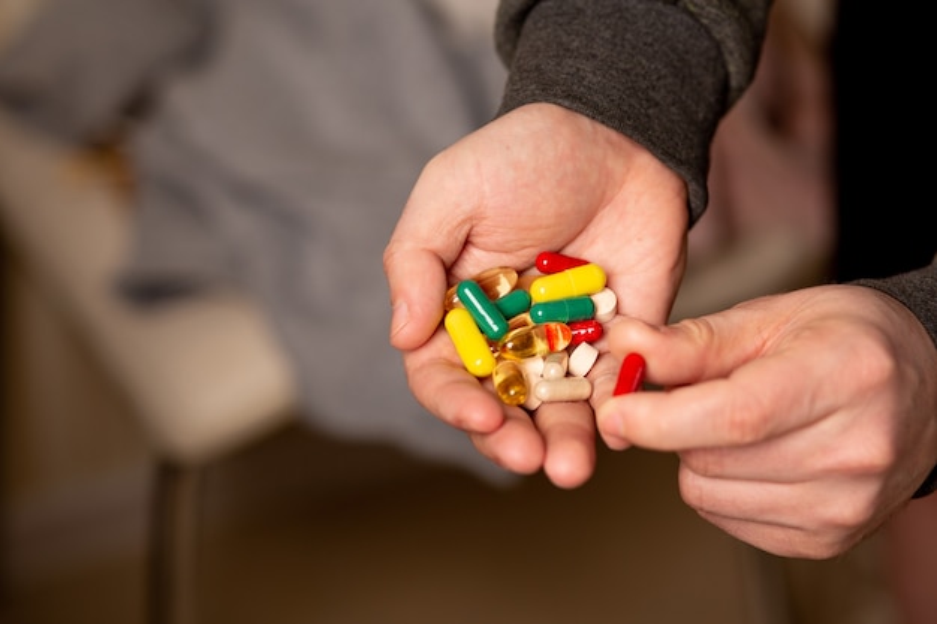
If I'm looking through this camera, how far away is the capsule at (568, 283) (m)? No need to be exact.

I'd estimate 0.46 m.

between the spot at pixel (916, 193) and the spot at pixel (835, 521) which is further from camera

The spot at pixel (916, 193) lies farther out.

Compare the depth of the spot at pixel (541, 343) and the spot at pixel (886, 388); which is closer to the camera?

The closer one is the spot at pixel (886, 388).

